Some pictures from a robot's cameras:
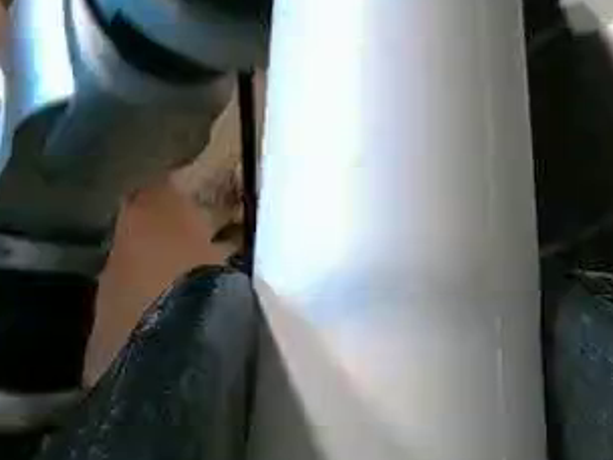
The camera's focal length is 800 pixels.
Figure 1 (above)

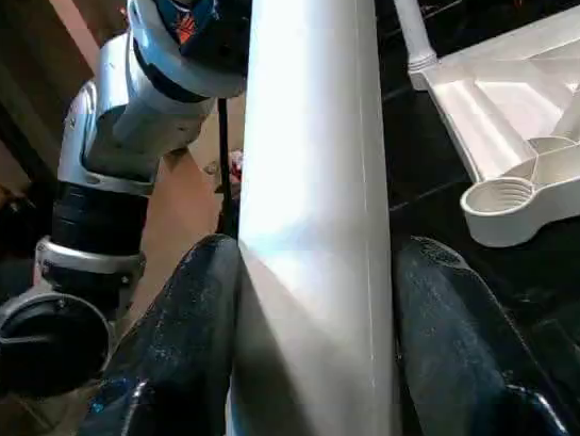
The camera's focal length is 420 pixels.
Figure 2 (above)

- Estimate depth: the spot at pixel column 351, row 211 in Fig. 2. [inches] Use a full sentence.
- In camera coordinates, the spot at pixel column 351, row 211 in Fig. 2 has a depth of 3.9 inches.
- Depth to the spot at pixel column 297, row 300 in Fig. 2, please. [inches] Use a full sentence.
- From the lens, the spot at pixel column 297, row 300 in Fig. 2 is about 3.6 inches away.
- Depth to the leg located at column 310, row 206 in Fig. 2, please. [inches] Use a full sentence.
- In camera coordinates, the leg located at column 310, row 206 in Fig. 2 has a depth of 3.8 inches.
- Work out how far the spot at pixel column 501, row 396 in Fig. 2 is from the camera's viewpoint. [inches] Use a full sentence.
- The distance from the camera to the spot at pixel column 501, row 396 in Fig. 2 is 2.5 inches.
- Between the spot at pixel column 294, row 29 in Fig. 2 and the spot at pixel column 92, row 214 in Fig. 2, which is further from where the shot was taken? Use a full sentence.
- Comparing how far the spot at pixel column 92, row 214 in Fig. 2 and the spot at pixel column 294, row 29 in Fig. 2 are from the camera, the farther is the spot at pixel column 92, row 214 in Fig. 2.
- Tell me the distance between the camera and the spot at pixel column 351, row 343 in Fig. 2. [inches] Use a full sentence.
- The spot at pixel column 351, row 343 in Fig. 2 appears at a camera distance of 3.5 inches.
